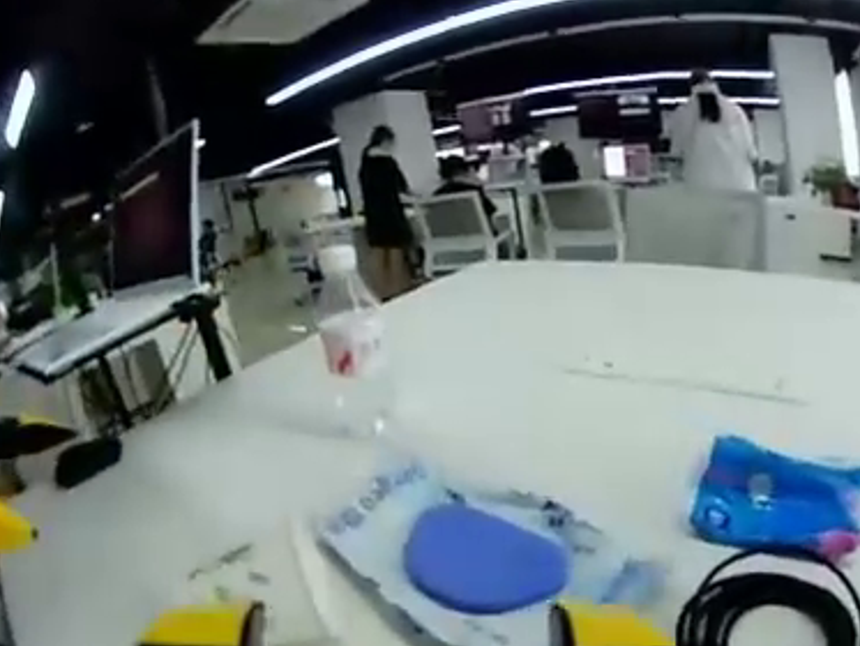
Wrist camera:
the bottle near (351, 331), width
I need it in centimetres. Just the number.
5.4
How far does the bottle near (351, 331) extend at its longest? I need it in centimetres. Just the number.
18.0
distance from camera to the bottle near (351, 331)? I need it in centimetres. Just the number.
42.2
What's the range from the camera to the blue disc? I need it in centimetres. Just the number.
26.5
